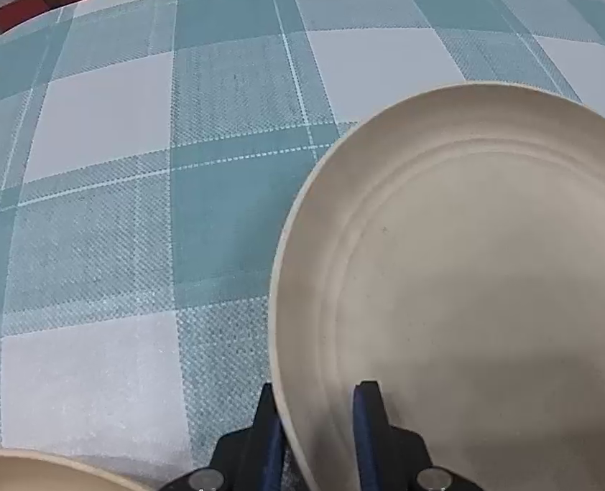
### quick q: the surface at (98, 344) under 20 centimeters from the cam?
Yep

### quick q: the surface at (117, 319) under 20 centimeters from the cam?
Yep

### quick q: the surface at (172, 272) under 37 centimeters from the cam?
Yep

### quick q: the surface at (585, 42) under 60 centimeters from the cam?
Yep

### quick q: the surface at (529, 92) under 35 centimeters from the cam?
Yep

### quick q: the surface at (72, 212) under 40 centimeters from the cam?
Yep

